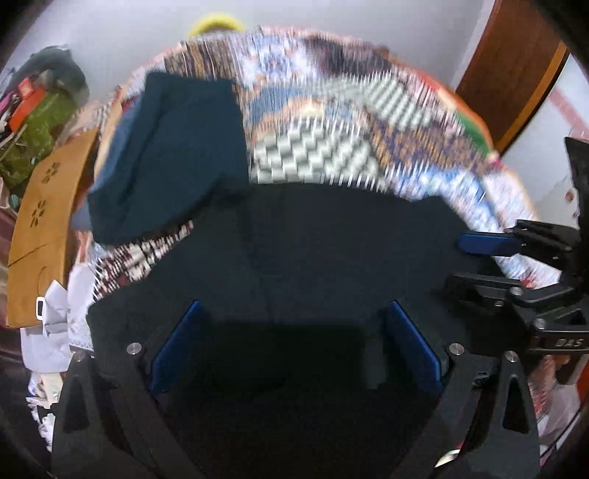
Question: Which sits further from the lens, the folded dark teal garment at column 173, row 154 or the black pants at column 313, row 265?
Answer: The folded dark teal garment.

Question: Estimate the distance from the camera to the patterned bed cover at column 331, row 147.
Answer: 25.1 centimetres.

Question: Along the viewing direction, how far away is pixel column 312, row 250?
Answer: 15.7 centimetres.

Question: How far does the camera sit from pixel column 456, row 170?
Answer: 28.5 centimetres.

